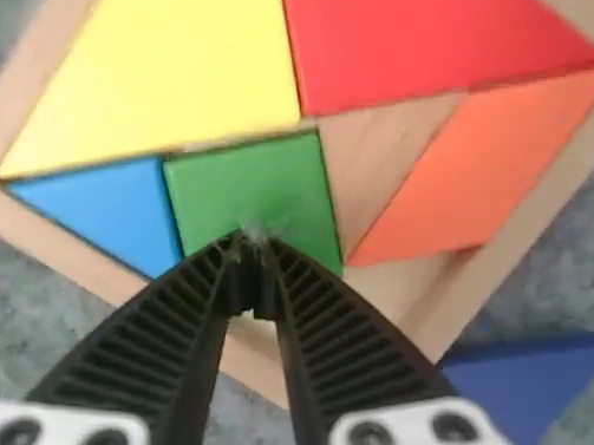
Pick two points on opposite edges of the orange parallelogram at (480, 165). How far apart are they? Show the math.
Actual span ≈ 2.6 cm
Edge pixels: (439, 134), (524, 198)
Span in the image = √((524 − 439)² + (198 − 134)²) = 106 px
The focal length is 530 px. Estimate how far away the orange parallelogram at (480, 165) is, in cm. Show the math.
Distance = focal length × actual span / span in the image = 530 × 2.6 / 106 = 13.0 cm
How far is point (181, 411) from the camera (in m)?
0.082
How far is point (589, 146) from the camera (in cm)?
12.3
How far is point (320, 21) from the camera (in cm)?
11.5
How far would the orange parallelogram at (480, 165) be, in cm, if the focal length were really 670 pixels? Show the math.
Distance = focal length × actual span / span in the image = 670 × 2.6 / 106 = 16.4 cm
